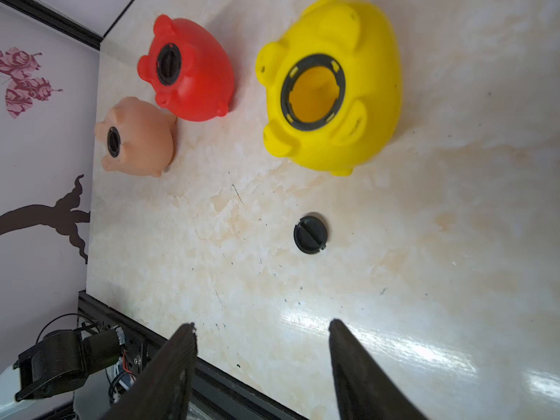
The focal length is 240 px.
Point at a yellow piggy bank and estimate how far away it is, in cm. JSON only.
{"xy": [329, 70], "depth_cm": 15.9}
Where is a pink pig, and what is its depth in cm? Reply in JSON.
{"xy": [135, 127], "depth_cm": 35.0}
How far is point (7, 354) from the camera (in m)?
0.589
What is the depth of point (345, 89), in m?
0.149
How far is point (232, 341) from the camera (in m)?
0.317
